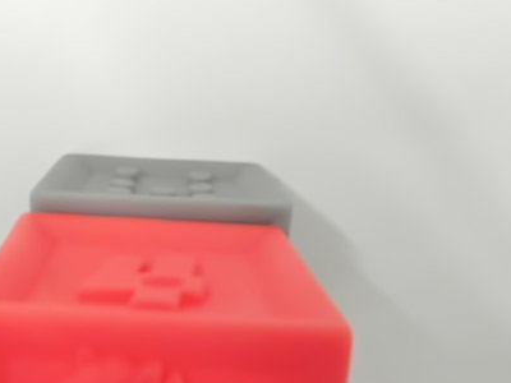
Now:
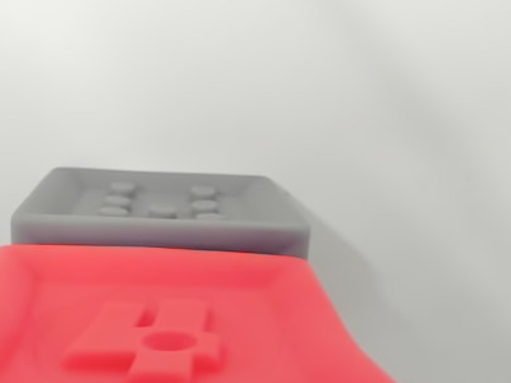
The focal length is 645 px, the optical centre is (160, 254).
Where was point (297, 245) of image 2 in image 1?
[279, 220]
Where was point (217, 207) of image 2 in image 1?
[212, 189]
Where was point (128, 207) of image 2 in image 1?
[132, 188]
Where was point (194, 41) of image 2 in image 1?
[193, 40]
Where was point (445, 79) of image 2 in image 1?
[420, 76]
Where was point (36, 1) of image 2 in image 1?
[50, 3]
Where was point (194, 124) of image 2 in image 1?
[192, 115]
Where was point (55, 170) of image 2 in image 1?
[65, 156]
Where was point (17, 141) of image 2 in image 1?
[31, 129]
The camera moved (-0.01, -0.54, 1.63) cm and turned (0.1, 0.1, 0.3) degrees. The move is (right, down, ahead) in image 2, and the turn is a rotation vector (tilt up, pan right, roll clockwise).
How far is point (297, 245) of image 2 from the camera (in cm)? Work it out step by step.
Match in image 1: (279, 220)
Lens distortion: small
With the camera's turn undone = (279, 220) rotated by (-0.1, -0.1, -0.3) degrees = (278, 221)
Shift in y = 221 - 245 = -24 px
Pixels from centre = 221 - 254 = -33 px
Depth = (focal length × move down - pixels from centre × move ahead) / shift = (645 × (-0.54) - (-33) × 1.63) / (-24) = (-348.3 - (-53.79)) / (-24) = -294.51 / (-24) = 12.3 cm
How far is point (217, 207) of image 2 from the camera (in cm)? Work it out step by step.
Match in image 1: (212, 189)
Lens distortion: small
With the camera's turn undone = (212, 189) rotated by (-0.1, -0.1, -0.3) degrees = (211, 190)
Shift in y = 190 - 207 = -17 px
Pixels from centre = 190 - 254 = -64 px
Depth = (focal length × move down - pixels from centre × move ahead) / shift = (645 × (-0.54) - (-64) × 1.63) / (-17) = (-348.3 - (-104.32)) / (-17) = -243.98 / (-17) = 14.4 cm
